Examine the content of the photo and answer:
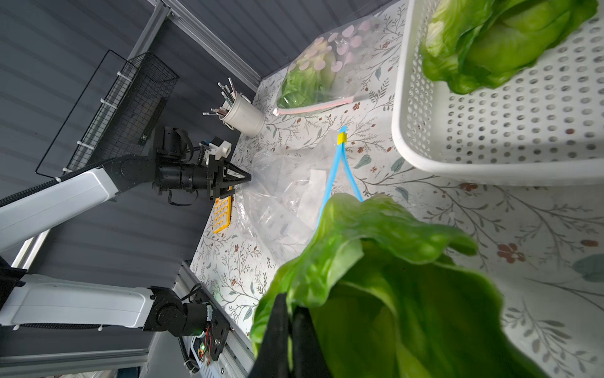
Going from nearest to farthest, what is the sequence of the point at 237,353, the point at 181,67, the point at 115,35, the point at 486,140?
the point at 486,140, the point at 237,353, the point at 115,35, the point at 181,67

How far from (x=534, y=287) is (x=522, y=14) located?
24.2cm

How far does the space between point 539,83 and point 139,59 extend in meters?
0.873

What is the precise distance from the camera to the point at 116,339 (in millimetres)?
652

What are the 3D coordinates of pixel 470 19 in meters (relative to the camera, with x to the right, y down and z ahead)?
(0.183, -0.159, 0.217)

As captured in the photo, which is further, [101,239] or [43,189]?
[101,239]

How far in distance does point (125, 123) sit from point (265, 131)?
409 millimetres

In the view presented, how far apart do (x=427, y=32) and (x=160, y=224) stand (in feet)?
2.701

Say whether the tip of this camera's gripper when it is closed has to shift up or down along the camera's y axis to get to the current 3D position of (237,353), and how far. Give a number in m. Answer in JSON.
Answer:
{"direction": "down", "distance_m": 0.259}

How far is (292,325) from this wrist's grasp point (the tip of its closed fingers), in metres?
0.020

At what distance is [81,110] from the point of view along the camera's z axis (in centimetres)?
56.5

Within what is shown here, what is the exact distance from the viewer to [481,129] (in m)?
0.259

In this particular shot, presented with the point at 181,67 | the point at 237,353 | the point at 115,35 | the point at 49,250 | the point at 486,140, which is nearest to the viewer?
the point at 486,140

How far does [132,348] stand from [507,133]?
1032 millimetres

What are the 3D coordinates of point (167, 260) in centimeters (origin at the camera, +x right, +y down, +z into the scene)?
(-43.3, 24.2, 73.2)

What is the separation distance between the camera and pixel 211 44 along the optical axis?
0.765 meters

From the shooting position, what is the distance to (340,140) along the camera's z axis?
402 mm

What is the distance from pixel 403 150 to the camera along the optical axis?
227 millimetres

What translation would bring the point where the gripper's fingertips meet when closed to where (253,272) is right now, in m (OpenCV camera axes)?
(-0.088, 0.129, 0.378)

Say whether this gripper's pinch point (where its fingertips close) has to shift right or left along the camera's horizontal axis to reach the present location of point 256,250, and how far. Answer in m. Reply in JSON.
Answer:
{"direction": "left", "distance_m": 0.086}

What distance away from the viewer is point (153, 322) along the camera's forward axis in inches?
16.69

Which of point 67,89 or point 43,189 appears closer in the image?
point 43,189

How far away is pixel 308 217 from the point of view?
413 millimetres

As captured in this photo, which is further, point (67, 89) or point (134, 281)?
point (134, 281)

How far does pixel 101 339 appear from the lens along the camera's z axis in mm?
628

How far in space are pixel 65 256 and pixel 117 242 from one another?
11.0cm

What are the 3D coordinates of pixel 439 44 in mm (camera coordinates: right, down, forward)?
(185, -166, 267)
